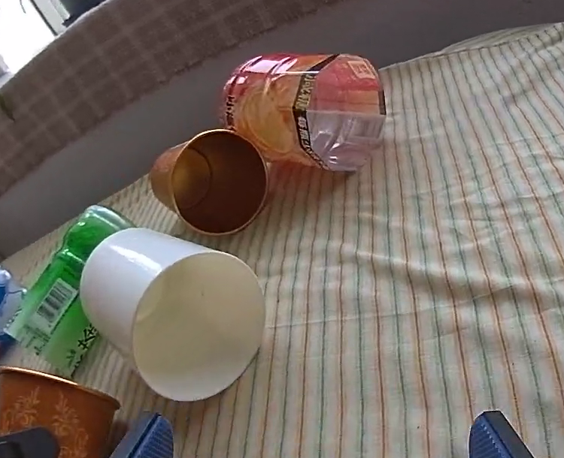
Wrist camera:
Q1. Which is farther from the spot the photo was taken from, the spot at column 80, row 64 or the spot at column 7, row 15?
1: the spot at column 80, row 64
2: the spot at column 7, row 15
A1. 2

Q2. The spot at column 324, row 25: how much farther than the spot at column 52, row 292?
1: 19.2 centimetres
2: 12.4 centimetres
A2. 1

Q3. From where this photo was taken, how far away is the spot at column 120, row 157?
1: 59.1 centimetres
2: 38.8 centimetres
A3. 1

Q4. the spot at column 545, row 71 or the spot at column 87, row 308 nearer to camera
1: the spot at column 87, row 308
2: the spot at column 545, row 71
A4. 1

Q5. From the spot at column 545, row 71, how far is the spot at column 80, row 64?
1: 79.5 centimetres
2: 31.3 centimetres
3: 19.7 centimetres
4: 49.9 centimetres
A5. 4

